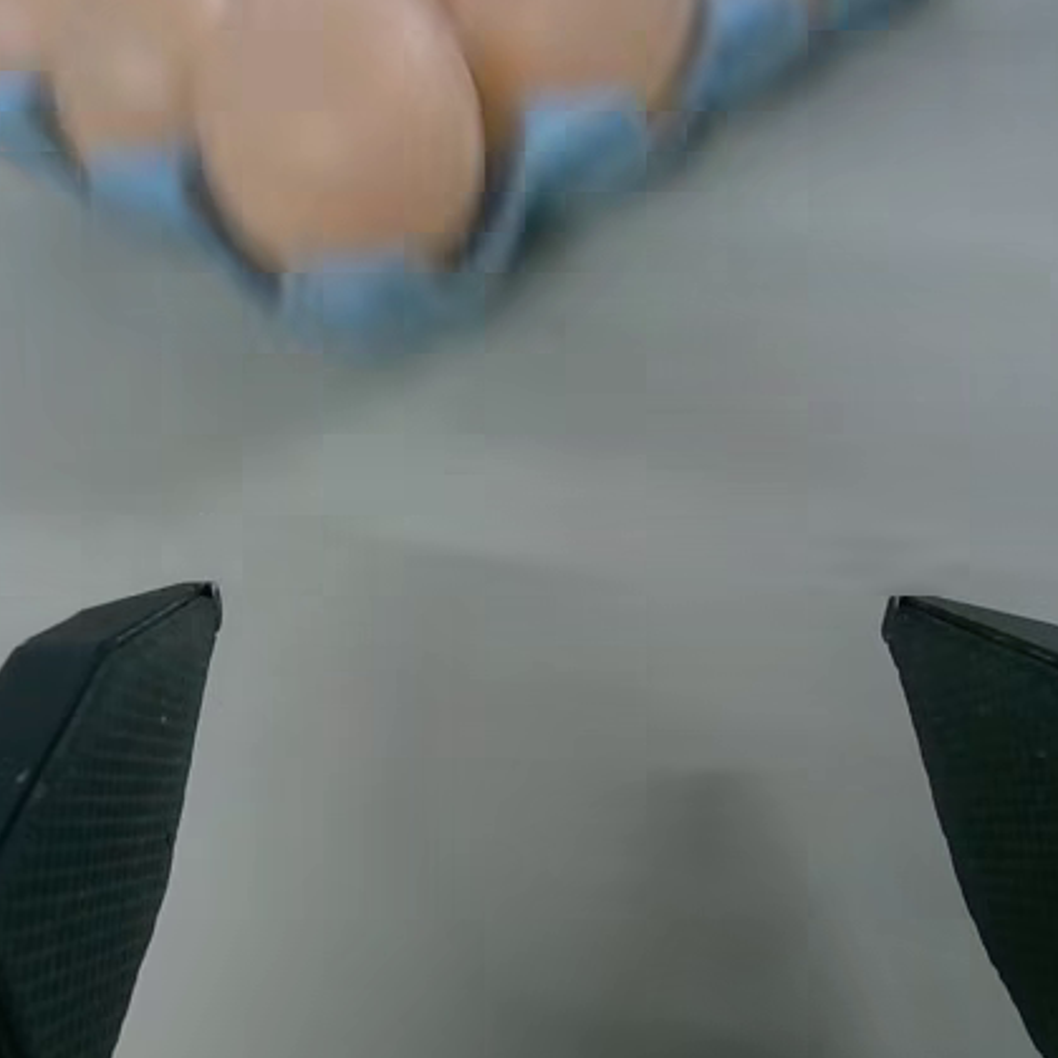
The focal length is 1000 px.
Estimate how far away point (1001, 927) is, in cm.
7.8
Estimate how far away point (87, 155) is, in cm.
15.9
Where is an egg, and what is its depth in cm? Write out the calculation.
Location: (342, 137)
Edges: (197, 116), (476, 102)
Size in pixels = √((476 - 197)² + (116 - 102)²) = 279 px
Real size ≈ 4.1 cm
Distance = focal length · real size / size in pixels = 1000 · 4.1 / 279 = 14.7 cm
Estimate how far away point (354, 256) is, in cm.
14.4
